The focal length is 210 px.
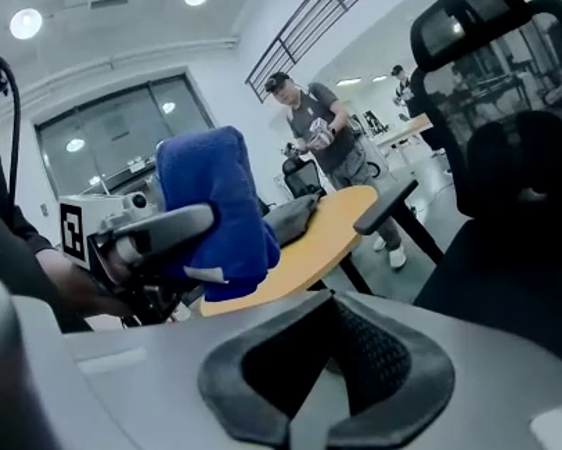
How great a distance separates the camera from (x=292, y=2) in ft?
8.801

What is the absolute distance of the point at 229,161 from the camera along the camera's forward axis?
0.566 ft

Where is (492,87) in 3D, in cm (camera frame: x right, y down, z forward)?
(52.9, -34.2, 28.8)

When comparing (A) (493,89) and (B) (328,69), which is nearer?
(A) (493,89)

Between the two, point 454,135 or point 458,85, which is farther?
point 454,135

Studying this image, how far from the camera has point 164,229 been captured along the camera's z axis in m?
0.169

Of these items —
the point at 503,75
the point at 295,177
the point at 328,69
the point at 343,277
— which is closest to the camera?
the point at 503,75

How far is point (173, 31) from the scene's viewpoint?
3.297 metres

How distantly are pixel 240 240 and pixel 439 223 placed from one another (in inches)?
70.26

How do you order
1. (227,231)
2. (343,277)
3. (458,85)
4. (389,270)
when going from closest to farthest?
1. (227,231)
2. (458,85)
3. (389,270)
4. (343,277)

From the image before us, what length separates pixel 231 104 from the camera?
14.428 feet

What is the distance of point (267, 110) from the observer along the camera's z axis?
4.721m

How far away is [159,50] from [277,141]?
3.411 m

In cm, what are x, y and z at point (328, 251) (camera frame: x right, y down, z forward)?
(14.4, 8.3, 63.8)

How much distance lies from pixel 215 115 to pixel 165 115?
112.6cm

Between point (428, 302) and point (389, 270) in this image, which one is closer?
point (428, 302)

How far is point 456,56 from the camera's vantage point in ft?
1.066

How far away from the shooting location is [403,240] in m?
1.603

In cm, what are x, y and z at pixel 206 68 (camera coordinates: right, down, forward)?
(-192.9, -350.5, 412.9)

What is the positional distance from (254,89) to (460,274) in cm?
554.8

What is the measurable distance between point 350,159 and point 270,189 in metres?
3.449

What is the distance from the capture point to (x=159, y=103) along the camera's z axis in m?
4.062

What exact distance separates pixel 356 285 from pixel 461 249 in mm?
819
